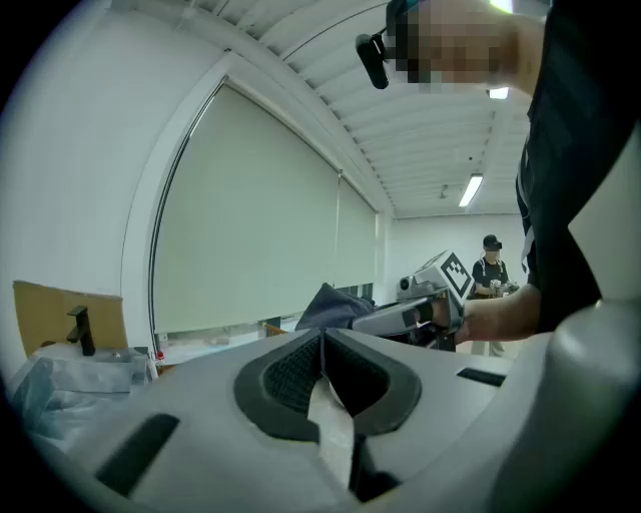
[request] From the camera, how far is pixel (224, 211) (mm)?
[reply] approximately 900 millimetres
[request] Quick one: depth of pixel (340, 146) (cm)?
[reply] approximately 176.1 centimetres
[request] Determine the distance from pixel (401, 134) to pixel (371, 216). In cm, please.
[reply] approximately 178.2 centimetres
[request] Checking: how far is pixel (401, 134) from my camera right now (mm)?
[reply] approximately 1571 millimetres
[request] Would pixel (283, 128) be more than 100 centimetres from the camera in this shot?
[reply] yes
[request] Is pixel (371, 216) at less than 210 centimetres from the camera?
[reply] no
